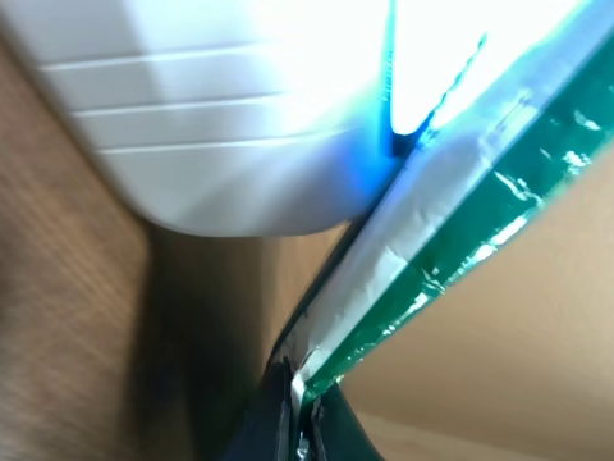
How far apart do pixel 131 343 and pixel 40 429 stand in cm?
3.3

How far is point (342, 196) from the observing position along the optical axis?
0.098 m

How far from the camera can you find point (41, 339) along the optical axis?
0.302 ft

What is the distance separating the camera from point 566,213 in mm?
280

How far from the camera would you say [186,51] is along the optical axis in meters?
0.070

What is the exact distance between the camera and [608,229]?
0.283 meters

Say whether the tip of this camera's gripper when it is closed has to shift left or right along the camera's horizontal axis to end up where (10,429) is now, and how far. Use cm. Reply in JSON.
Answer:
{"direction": "left", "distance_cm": 6.2}

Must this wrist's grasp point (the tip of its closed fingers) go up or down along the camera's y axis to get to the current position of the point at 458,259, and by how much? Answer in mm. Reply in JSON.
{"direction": "up", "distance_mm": 30}

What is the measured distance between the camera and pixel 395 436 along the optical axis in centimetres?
71.9

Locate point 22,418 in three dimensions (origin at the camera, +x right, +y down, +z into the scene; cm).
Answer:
(-6.3, 4.2, 9.0)

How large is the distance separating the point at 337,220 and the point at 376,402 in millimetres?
657

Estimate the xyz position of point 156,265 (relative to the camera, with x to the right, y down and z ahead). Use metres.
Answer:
(-0.048, 0.011, 0.131)

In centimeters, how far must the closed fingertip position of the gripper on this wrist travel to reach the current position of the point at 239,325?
11.8

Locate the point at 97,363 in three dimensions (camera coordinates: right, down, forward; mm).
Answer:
(-57, 36, 111)

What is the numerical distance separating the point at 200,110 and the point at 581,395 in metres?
0.562

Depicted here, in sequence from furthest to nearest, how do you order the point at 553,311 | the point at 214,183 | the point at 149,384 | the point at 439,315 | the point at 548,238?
the point at 439,315 → the point at 553,311 → the point at 548,238 → the point at 149,384 → the point at 214,183

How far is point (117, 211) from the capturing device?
11.0 centimetres

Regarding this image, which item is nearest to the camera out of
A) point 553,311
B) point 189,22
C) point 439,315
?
point 189,22

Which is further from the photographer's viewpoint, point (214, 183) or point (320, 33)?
point (214, 183)

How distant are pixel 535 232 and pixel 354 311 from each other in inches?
10.95

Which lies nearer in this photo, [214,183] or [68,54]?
[68,54]

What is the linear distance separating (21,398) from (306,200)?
0.252 ft

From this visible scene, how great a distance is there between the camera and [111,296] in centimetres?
11.3

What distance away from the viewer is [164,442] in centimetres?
15.1

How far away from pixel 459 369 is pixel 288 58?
1.691 ft

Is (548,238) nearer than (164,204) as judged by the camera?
No

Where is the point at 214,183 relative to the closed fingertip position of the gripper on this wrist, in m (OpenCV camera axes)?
(-0.019, -0.045, 0.001)
